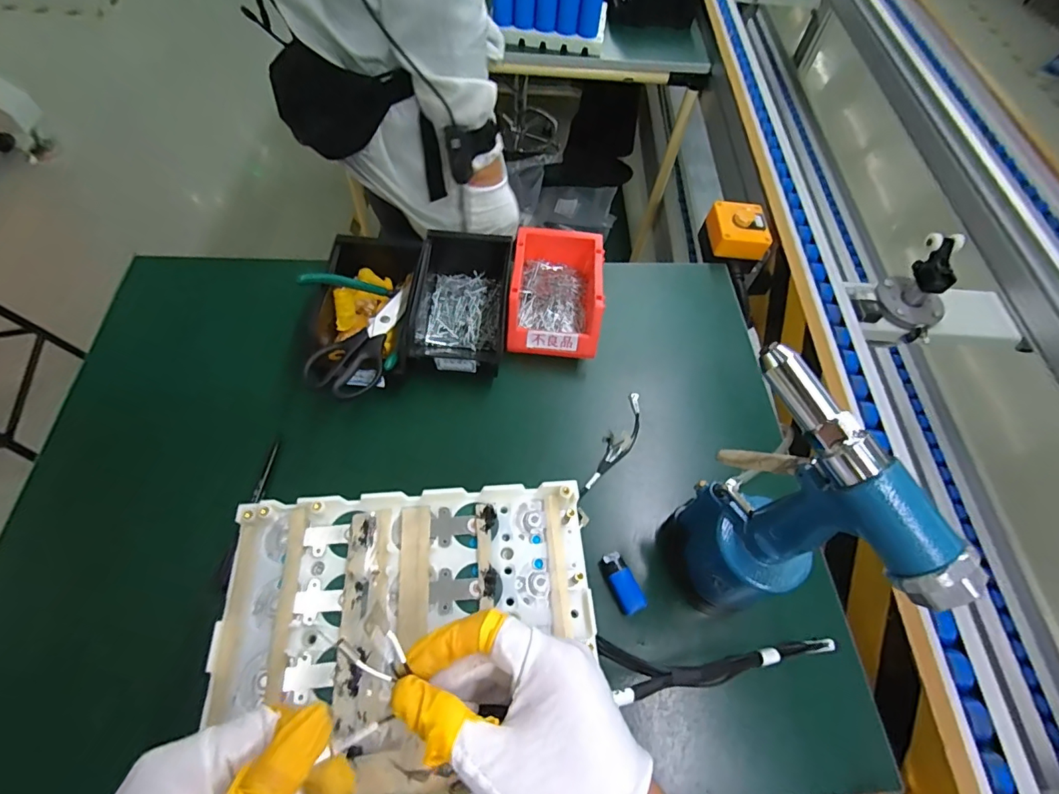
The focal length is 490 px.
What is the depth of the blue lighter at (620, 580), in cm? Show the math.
Endpoints: (606, 554), (637, 613)
Actual span ≈ 6.3 cm
Span in the image = √((637 − 606)² + (613 − 554)²) = 67 px
Distance from the camera = focal length × actual span / span in the image = 490 × 6.3 / 67 = 46.1 cm
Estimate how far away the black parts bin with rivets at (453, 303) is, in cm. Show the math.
Endpoints: (463, 233), (450, 372)
Actual span ≈ 16.9 cm
Span in the image = √((463 − 450)² + (372 − 233)²) = 140 px
Distance from the camera = focal length × actual span / span in the image = 490 × 16.9 / 140 = 59.1 cm
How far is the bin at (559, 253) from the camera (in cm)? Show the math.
Endpoints: (555, 229), (555, 356)
Actual span ≈ 15.8 cm
Span in the image = 356 − 229 = 127 px
Distance from the camera = focal length × actual span / span in the image = 490 × 15.8 / 127 = 61.0 cm
